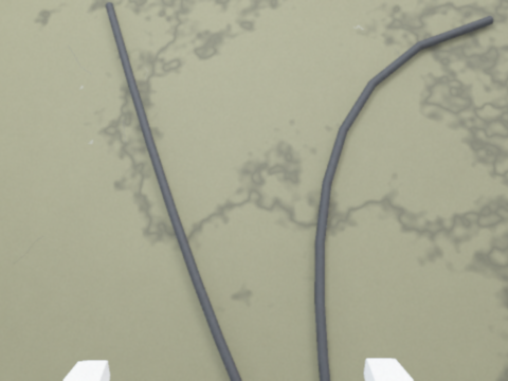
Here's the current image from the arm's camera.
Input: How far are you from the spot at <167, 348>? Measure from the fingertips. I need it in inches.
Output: 4.2 inches.
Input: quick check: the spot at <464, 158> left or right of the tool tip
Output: Right.
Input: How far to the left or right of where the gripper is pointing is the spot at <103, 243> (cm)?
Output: Left by 7.1 centimetres.
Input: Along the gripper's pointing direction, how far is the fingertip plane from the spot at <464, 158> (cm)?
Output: 12.6 centimetres.
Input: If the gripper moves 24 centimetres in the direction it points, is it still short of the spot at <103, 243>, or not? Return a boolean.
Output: False
